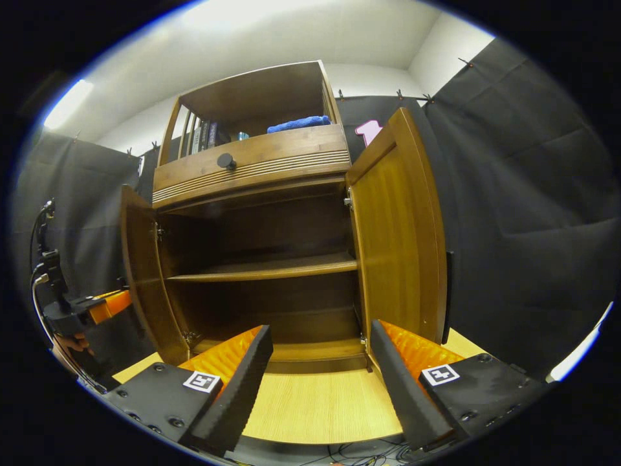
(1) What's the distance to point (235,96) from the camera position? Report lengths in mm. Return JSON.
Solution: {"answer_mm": 616}
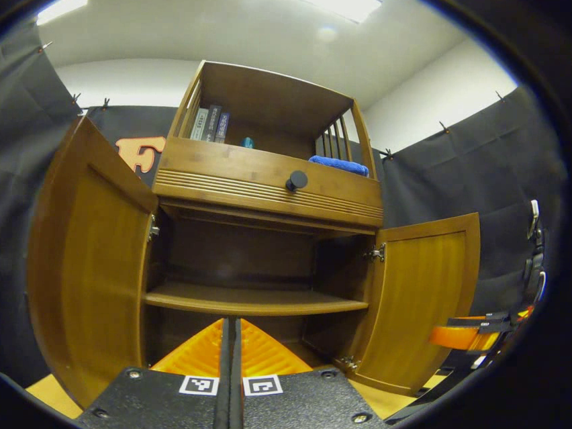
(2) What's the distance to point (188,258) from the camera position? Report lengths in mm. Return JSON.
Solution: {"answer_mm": 675}
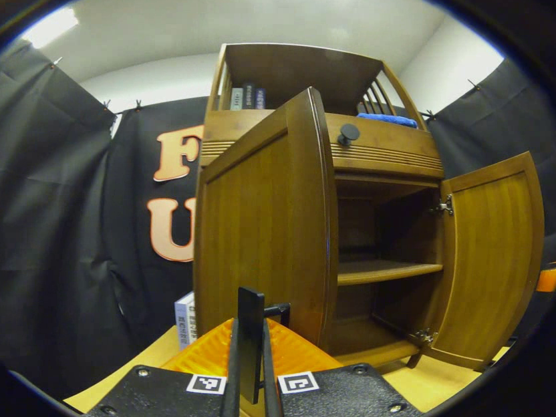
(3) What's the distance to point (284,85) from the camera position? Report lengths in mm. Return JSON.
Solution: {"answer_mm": 759}
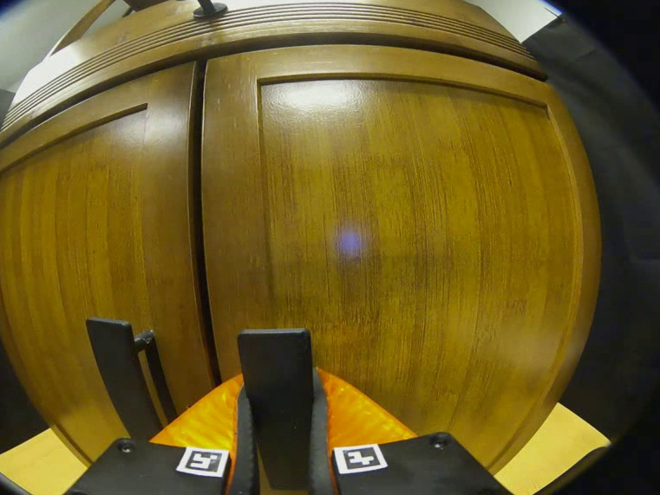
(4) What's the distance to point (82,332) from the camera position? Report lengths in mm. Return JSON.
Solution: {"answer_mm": 119}
